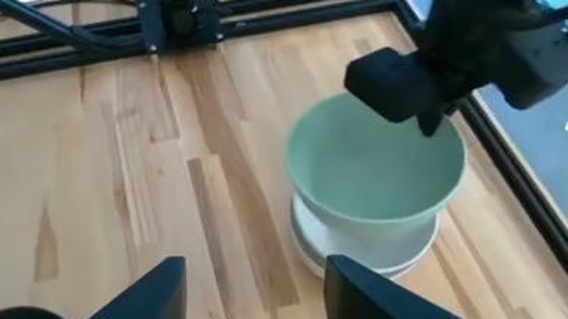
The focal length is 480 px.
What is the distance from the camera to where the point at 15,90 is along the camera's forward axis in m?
0.722

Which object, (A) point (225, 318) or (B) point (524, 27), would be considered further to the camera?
(A) point (225, 318)

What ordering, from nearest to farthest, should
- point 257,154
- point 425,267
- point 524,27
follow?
point 524,27, point 425,267, point 257,154

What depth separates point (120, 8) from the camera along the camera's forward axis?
2.781 feet

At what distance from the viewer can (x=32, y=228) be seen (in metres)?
0.589

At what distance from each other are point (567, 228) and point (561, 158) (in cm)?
146.9

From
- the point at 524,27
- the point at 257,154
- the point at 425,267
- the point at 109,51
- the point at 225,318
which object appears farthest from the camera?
the point at 109,51

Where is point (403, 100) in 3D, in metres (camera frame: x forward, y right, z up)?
(0.389, 0.089, 0.044)

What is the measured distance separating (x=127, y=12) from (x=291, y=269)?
54.4cm

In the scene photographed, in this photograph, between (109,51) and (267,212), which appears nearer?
(267,212)

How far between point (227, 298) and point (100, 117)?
0.342m

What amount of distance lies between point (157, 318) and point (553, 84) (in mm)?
377

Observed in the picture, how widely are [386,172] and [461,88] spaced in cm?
11.3

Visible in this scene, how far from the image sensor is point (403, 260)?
1.655 ft

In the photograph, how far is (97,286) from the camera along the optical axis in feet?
1.819

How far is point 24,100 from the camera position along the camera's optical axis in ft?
2.334

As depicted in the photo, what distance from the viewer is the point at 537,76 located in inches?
14.82

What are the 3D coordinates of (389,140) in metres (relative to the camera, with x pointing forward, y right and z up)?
(0.503, 0.103, 0.018)

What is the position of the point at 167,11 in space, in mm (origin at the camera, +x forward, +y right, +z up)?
(737, -179, 226)

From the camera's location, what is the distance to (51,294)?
541 millimetres

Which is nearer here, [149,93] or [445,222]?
[445,222]

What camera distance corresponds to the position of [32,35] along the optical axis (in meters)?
0.772

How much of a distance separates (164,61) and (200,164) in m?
0.214
